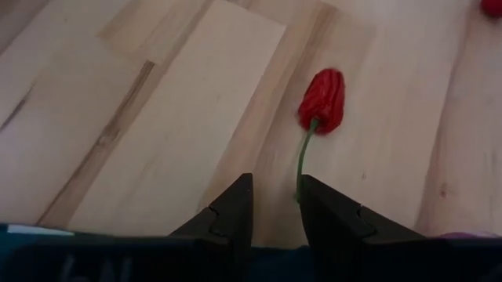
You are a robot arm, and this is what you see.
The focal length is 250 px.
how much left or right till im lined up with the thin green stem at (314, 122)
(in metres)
0.019 metres to the right
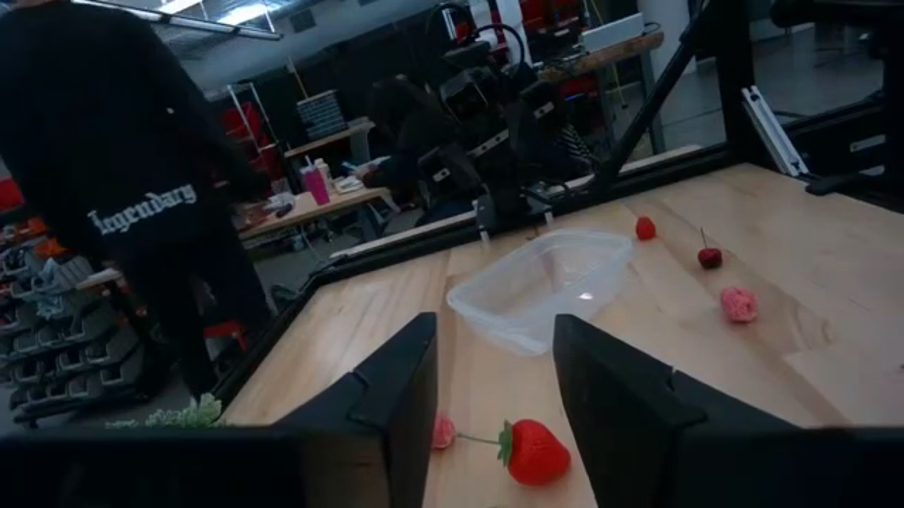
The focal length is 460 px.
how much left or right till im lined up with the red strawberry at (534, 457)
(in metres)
0.039 metres to the right
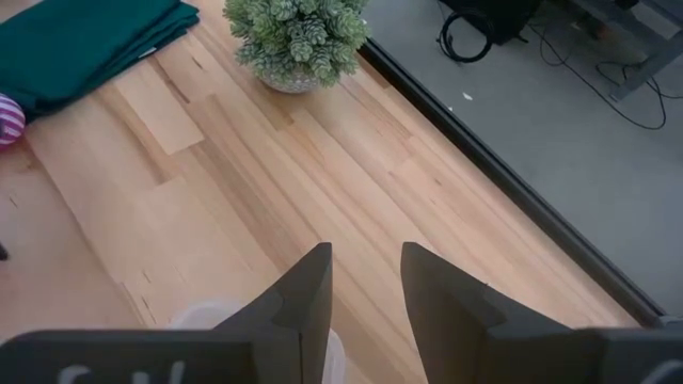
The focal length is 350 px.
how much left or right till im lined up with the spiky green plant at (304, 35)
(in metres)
0.043 metres to the left
